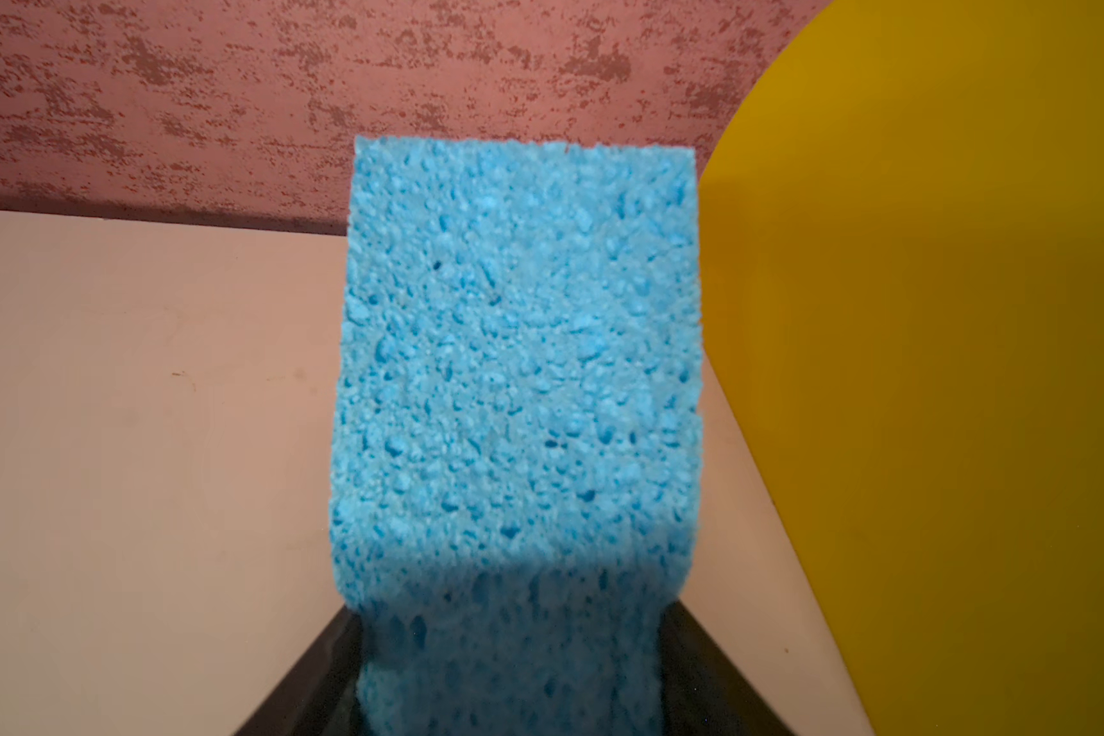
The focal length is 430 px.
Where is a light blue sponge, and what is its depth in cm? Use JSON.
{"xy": [518, 425], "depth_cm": 8.5}
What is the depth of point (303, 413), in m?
0.15
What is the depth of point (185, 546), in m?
0.12
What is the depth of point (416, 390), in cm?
8.5
